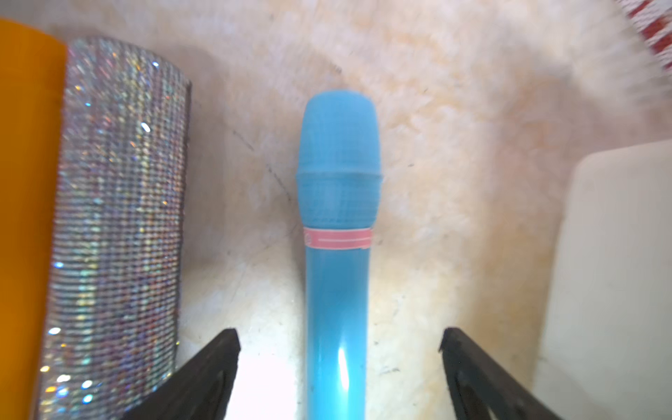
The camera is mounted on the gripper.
Is the blue microphone at 338,203 nearer the camera than the floor at 454,182, or is it the reverse? Answer: blue microphone
Which is farther out, the glitter microphone at 119,217 or pixel 522,234? Answer: pixel 522,234
Where along the depth axis is pixel 113,324, counting from the camera in mm? Leave out the unit. Answer: 83
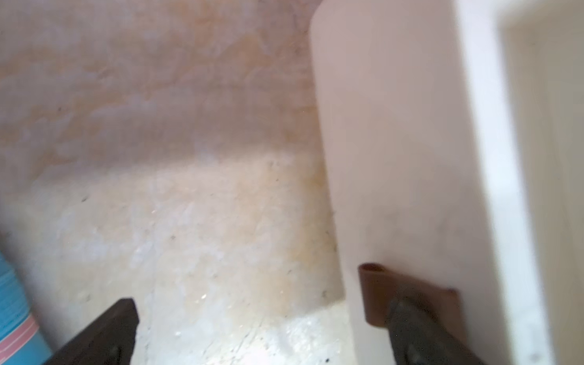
Is the brown tab handle at 411,296 nearer the camera than pixel 333,264, or is it the reverse? Answer: brown tab handle at 411,296
Which is farther out, pixel 56,302 or pixel 234,6? Answer: pixel 234,6
Where along the depth axis is pixel 259,320, counting from the camera in mm? Leave out the unit. Answer: 202
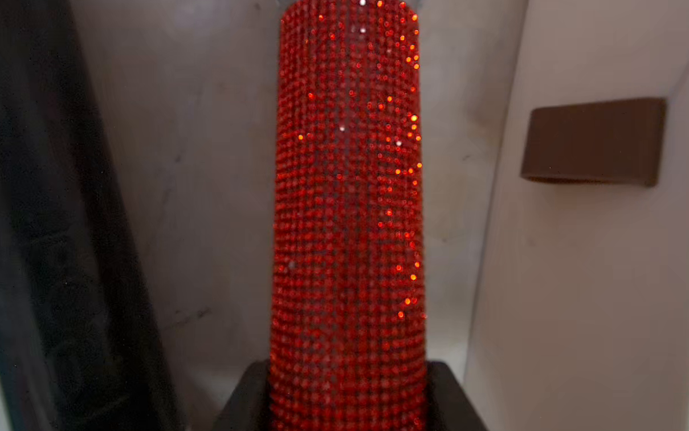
Is pixel 167,206 nearer the camera than the black microphone at 29,182, or is it the reverse? Answer: black microphone at 29,182
Which is farther out, pixel 687,120 or pixel 172,15? Answer: pixel 172,15
Where along the depth axis is pixel 56,265, counting from the camera in mm? Leave out the unit. Answer: 91
